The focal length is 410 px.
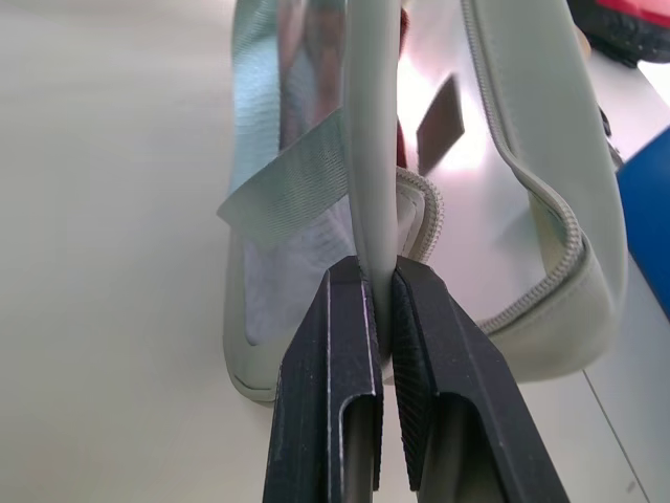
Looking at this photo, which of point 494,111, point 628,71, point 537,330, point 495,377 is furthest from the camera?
point 628,71

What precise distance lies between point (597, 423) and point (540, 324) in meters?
0.25

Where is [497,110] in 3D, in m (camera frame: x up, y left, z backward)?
(0.038, -0.046, -0.113)

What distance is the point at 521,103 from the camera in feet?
0.37

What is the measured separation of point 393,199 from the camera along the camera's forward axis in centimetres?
8.7

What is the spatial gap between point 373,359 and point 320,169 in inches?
2.74

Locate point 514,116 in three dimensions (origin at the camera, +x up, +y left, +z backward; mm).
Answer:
(36, -50, -112)

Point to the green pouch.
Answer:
(545,210)

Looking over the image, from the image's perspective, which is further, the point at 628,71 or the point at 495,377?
the point at 628,71

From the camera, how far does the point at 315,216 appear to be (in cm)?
13.1

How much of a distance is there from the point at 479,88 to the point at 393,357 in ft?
0.27

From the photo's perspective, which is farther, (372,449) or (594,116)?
(594,116)

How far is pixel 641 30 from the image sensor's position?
0.55 meters

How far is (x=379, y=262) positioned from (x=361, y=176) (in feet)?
0.06

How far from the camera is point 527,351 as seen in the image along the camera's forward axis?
0.295 feet

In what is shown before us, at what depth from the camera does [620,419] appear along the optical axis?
0.911 feet

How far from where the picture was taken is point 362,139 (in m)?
0.09

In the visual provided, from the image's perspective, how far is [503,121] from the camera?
0.367ft
